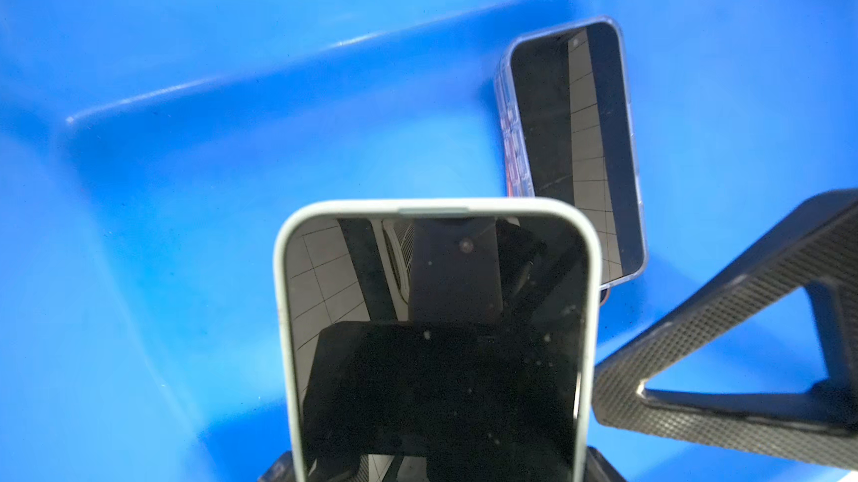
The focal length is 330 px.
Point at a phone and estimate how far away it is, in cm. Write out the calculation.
Position in the image: (442, 357)
Edge pixels: (286, 383), (591, 383)
Size in pixels = 591 − 286 = 305 px
Real size ≈ 7.6 cm
Depth = focal length × real size / size in pixels = 330 × 7.6 / 305 = 8.2 cm
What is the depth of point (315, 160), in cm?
19.8
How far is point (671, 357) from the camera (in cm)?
9.1
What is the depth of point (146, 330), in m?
0.191
